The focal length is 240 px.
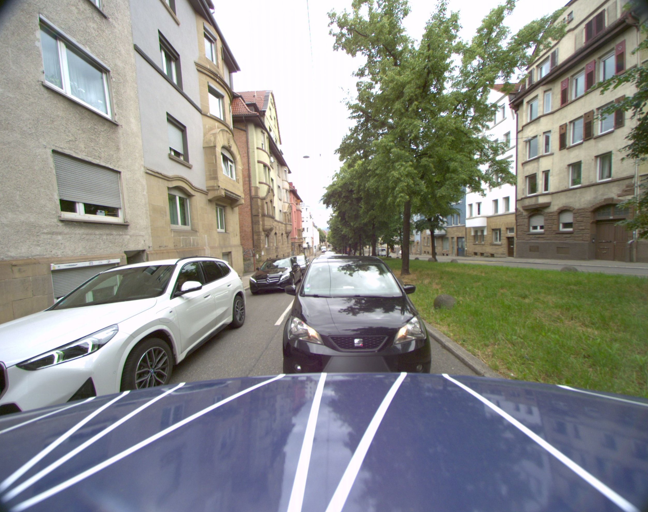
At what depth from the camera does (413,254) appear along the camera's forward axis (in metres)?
52.3

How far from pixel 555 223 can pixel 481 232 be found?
9.60 metres

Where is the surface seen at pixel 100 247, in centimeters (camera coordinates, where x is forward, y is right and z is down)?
(681, -648, -24)

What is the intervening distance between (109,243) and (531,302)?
1144cm

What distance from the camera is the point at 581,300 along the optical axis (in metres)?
5.05

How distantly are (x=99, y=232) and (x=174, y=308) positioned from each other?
5.89 meters

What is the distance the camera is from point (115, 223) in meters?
7.49

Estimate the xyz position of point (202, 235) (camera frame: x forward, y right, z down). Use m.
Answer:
(12.36, -6.38, -1.06)

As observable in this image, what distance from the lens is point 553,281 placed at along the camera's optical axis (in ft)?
25.9

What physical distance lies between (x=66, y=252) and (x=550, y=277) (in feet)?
49.2

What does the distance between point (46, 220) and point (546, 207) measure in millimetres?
29276

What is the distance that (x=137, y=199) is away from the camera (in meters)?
8.22

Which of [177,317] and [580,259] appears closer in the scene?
[177,317]

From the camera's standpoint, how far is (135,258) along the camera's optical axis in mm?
8402

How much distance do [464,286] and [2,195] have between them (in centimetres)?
1168

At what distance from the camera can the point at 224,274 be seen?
5404 mm

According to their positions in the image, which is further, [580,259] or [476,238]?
[476,238]

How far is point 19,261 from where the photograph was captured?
5.05 metres

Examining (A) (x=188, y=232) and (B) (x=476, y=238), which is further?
(B) (x=476, y=238)

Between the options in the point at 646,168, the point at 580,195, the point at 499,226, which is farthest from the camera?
the point at 499,226

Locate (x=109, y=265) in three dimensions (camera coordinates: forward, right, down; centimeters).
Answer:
(699, -636, 30)

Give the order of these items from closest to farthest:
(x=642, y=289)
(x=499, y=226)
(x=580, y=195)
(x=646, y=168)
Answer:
(x=646, y=168) → (x=642, y=289) → (x=580, y=195) → (x=499, y=226)

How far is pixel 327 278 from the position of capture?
13.7 feet
